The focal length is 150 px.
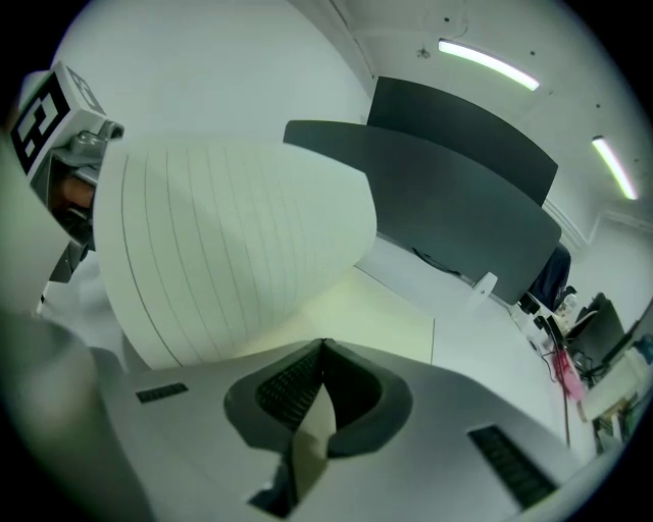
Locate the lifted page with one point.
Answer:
(236, 235)

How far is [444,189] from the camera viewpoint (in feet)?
0.864

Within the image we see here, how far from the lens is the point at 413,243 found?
34.7 cm

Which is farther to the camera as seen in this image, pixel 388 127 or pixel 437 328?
pixel 388 127

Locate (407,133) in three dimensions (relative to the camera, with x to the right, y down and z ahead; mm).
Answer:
(227, -371, 322)

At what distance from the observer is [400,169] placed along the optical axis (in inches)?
11.63

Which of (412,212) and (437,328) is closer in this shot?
(437,328)

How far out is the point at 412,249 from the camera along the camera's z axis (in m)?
0.372

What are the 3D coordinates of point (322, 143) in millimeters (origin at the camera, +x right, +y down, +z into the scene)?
(-10, -331, 353)

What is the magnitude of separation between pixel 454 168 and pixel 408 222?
16.0 cm

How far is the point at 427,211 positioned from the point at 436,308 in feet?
0.726

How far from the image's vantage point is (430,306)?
0.204 meters

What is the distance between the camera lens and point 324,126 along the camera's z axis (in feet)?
1.083

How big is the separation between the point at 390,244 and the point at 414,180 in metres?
0.164

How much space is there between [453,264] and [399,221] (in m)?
0.171

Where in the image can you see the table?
[464, 334]

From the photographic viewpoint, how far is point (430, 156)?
0.823 feet

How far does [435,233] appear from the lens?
1.020 feet

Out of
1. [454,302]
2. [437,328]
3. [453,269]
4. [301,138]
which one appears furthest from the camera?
[301,138]
